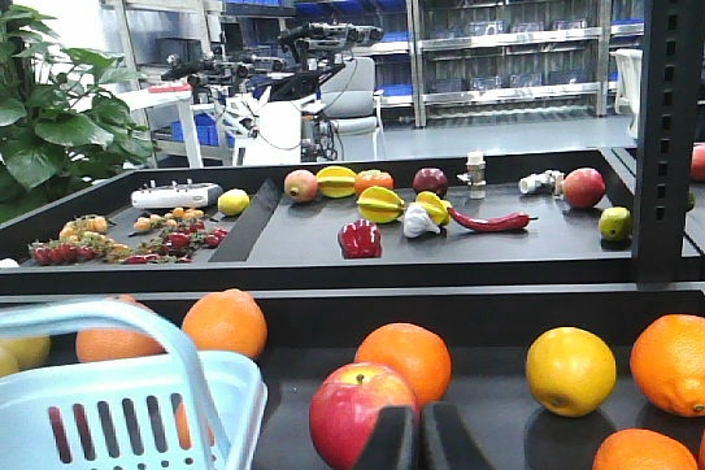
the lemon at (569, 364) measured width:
83 mm
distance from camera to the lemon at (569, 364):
599 mm
